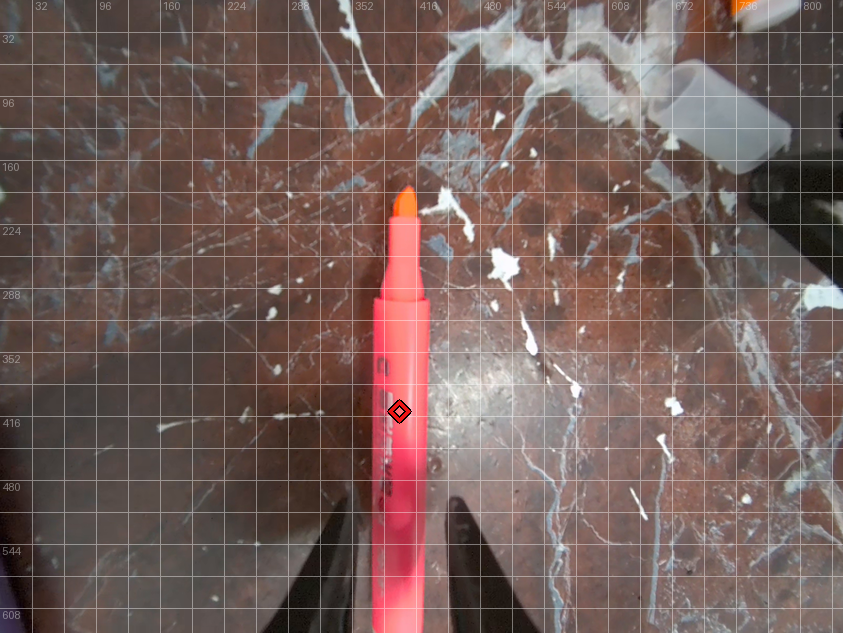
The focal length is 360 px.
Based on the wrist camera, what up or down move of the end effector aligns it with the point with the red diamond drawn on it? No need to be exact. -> 1 inch up
